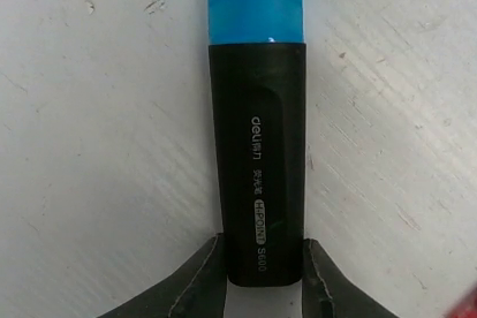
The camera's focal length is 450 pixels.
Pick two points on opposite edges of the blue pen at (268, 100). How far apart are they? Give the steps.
True size ≈ 2.6 cm
Endpoints: (213, 102), (304, 100)
Size in the image = sqrt((304 - 213)^2 + (102 - 100)^2) = 91 px
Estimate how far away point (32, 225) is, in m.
0.150
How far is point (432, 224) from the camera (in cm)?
14.9
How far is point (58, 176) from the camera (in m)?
0.146
